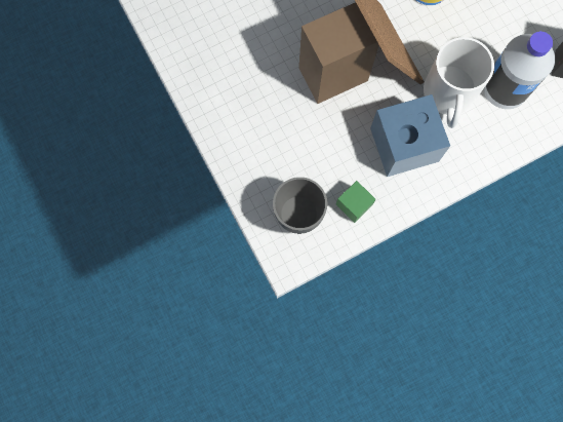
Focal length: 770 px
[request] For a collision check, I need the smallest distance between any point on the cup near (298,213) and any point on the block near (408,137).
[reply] 10.5 cm
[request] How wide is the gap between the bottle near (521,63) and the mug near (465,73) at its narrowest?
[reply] 1.1 cm
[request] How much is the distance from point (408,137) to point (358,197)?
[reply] 11.0 cm
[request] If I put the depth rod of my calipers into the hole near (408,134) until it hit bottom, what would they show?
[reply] 1.7 cm
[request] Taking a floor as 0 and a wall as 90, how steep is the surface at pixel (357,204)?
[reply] 0 degrees
